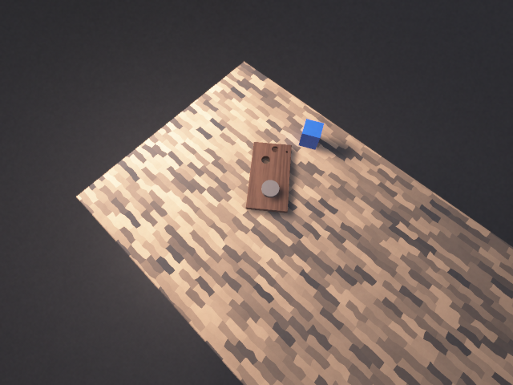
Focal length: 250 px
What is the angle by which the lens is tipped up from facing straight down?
About 21 degrees.
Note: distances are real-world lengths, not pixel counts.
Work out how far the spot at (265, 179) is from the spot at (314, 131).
About 16 cm.
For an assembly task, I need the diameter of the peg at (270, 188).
About 4 cm.
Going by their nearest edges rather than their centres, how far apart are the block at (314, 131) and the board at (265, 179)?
About 2 cm.
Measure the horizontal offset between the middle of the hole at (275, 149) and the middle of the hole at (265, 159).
About 4 cm.
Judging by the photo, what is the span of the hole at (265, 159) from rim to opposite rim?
About 2 cm.
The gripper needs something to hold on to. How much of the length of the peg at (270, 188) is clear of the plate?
About 1 cm.
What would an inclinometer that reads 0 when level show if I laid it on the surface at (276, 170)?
About 0 degrees.
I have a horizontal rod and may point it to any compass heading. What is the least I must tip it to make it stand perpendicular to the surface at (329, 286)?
About 90 degrees.
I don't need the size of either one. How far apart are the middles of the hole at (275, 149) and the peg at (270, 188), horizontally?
About 11 cm.
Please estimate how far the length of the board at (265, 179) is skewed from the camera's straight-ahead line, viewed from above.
About 6 degrees.
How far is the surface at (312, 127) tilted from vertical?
About 90 degrees.
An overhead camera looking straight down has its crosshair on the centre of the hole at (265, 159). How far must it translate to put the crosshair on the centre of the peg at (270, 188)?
About 8 cm.
